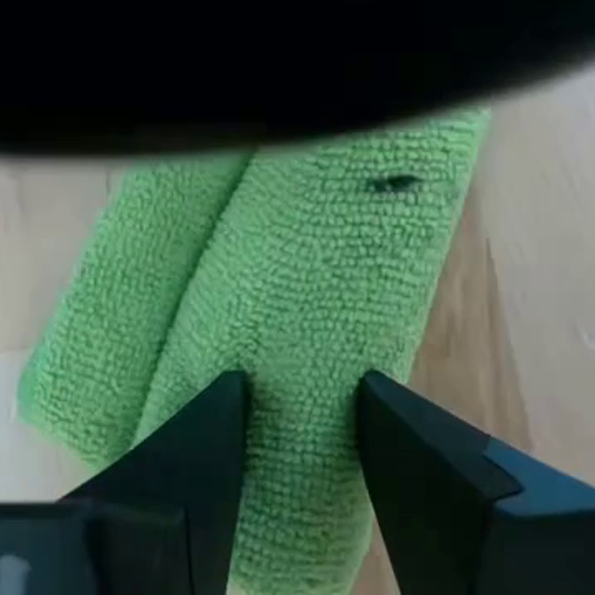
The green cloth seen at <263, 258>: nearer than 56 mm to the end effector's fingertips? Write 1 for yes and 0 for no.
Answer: 1
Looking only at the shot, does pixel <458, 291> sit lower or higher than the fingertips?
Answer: higher
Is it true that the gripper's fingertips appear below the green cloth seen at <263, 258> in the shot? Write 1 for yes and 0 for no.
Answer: 1
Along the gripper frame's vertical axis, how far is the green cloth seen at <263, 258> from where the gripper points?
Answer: up: 25 mm
